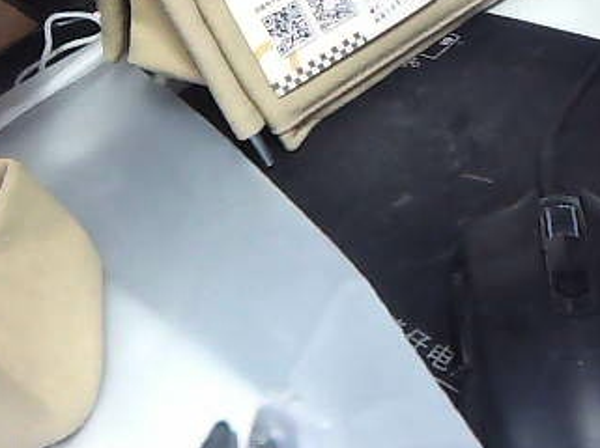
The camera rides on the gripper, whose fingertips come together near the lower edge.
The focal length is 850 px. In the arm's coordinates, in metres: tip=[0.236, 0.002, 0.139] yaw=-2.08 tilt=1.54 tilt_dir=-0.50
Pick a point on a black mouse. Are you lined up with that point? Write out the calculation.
Black mouse: pixel (589, 385)
Where the gripper would land if lowered vertically: below the picture
Offset right in the picture ≈ 0.052 m
Offset up in the picture ≈ 0.071 m
Picture right, in the arm's axes = (cos(yaw), sin(yaw)) = (cos(-2.08), sin(-2.08)) = (-0.487, -0.873)
Picture up, in the arm's axes = (-sin(yaw), cos(yaw)) = (0.873, -0.487)
Move = offset right · picture right + offset up · picture up = 0.052 · (-0.487, -0.873) + 0.071 · (0.873, -0.487) = (0.037, -0.080) m
New position = tip + move = (0.236, 0.002) + (0.037, -0.080) = (0.273, -0.078) m
Length of the move = √(0.037² + (-0.080)²) = 0.088 m
Lined up (within 0.02 m)? 0.088 ≥ 0.02, so no
